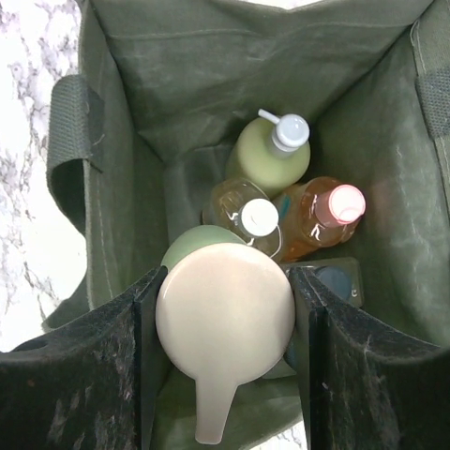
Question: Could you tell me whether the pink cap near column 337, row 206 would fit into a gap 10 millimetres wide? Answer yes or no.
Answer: No.

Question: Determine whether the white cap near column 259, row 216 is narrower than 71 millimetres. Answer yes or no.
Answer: Yes.

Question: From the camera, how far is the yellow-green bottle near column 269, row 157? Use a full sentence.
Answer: Seen from the camera, the yellow-green bottle near column 269, row 157 lies at a depth of 358 millimetres.

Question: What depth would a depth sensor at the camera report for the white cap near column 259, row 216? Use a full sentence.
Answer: The white cap near column 259, row 216 is at a depth of 293 millimetres.

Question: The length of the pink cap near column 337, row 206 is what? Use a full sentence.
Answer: Measured along its longest side, the pink cap near column 337, row 206 is about 42 millimetres.

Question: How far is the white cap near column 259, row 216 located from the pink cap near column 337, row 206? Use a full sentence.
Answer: The estimated distance from the pink cap near column 337, row 206 to the white cap near column 259, row 216 is 61 millimetres.

